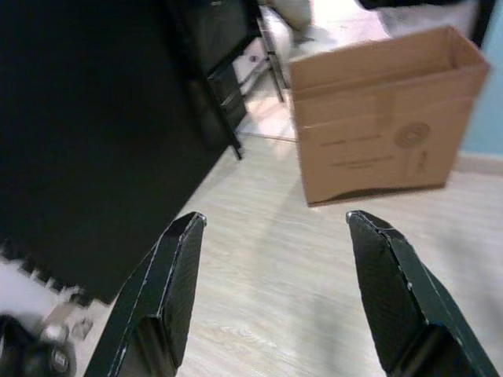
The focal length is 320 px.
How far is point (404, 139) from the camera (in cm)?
82.9
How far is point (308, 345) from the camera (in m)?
0.81
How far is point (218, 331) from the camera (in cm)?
88.5
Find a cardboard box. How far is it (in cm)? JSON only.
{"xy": [383, 107], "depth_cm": 77.2}
